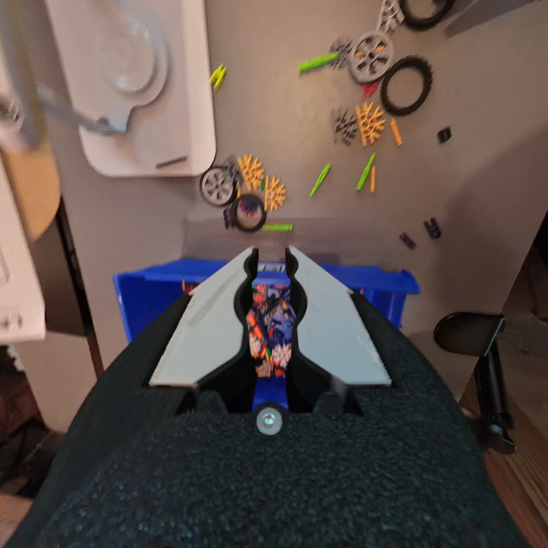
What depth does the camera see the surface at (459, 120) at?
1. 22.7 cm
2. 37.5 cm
1. 22.7 cm
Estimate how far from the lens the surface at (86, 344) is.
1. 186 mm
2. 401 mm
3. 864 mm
2. 401 mm
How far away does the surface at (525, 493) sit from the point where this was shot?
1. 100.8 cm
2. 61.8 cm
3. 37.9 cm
3. 37.9 cm
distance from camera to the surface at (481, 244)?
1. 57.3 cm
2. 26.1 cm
2. 26.1 cm
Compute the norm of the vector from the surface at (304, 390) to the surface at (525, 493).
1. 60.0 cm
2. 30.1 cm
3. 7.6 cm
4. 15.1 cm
1. 60.0 cm
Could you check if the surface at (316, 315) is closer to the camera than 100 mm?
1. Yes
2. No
1. Yes
